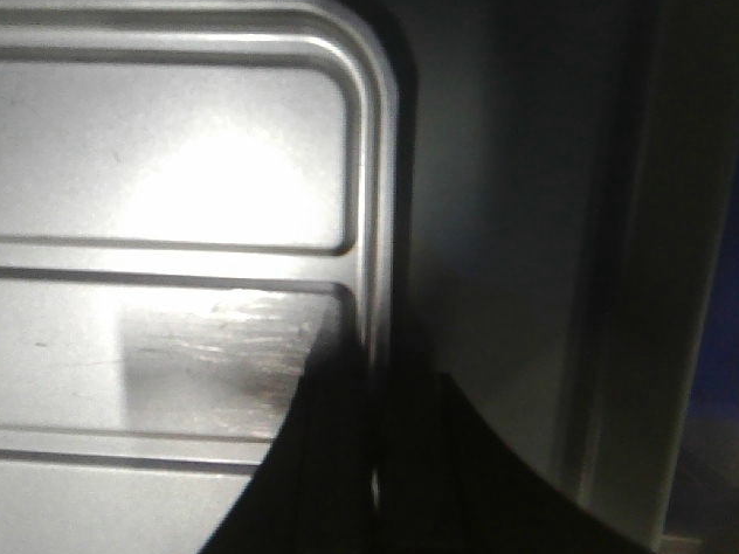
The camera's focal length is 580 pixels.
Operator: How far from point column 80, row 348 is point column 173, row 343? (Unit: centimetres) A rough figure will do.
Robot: 2 centimetres
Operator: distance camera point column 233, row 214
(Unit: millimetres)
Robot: 116 millimetres
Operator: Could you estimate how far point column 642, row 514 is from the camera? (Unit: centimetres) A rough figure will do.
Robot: 13 centimetres
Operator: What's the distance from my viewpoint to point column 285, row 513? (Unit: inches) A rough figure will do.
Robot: 3 inches
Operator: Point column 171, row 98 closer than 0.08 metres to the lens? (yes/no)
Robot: no
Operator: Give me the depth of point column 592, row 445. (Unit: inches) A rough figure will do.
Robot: 5 inches
